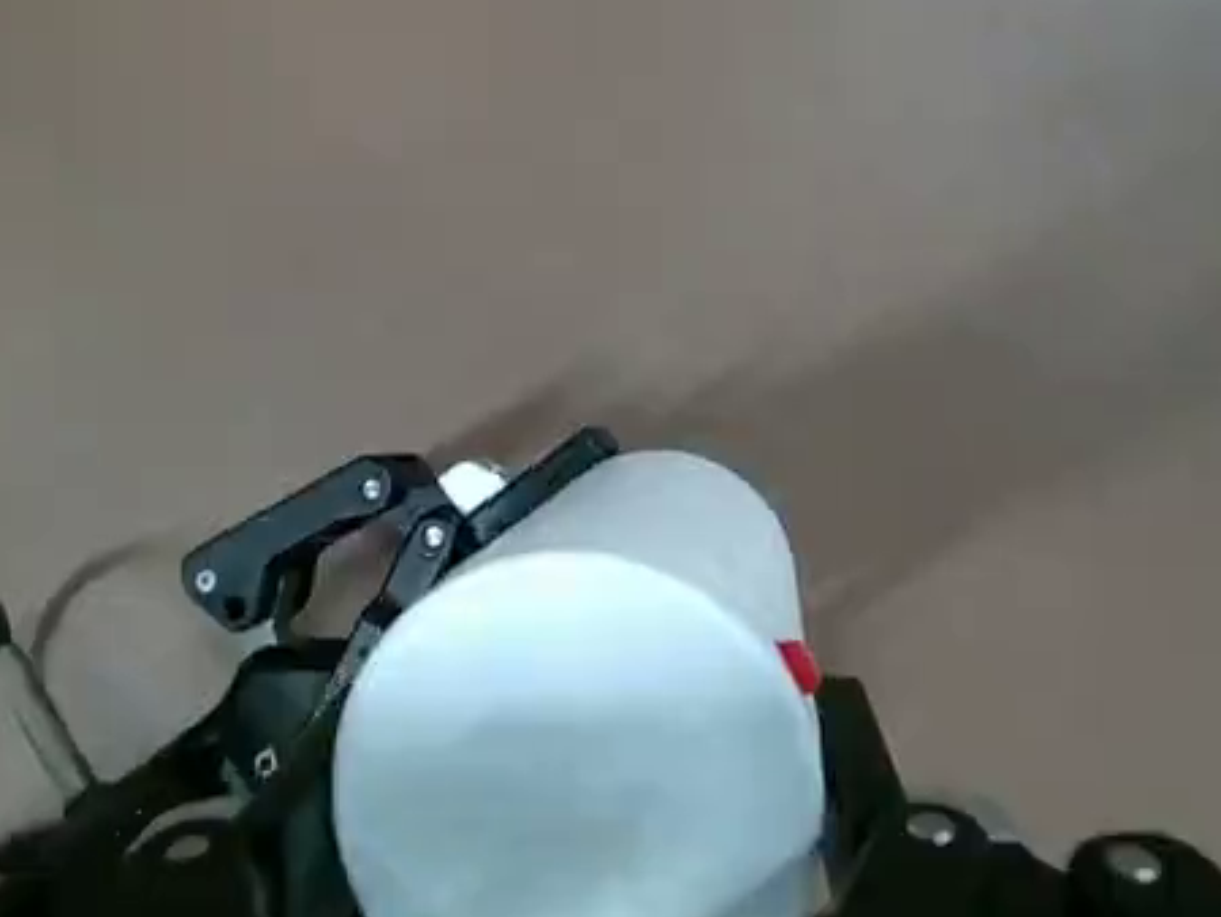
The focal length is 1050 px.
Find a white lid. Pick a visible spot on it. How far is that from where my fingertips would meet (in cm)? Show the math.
Where the fingertips would meet: pixel (608, 709), depth: about 15.6 cm
White lid: pixel (582, 785), depth: about 11.5 cm
Forward = object depth - fingertip depth = 11.5 - 15.6 = -4.1 cm
Right of the fingertips: about -0.1 cm
Down from the fingertips: about -0.6 cm
Distance = sqrt(forward^2 + right^2 + down^2) = sqrt((-4.1)^2 + (-0.1)^2 + (-0.6)^2) = 4.1 cm
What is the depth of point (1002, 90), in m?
0.30
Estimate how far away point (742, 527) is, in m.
0.16
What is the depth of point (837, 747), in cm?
12.4
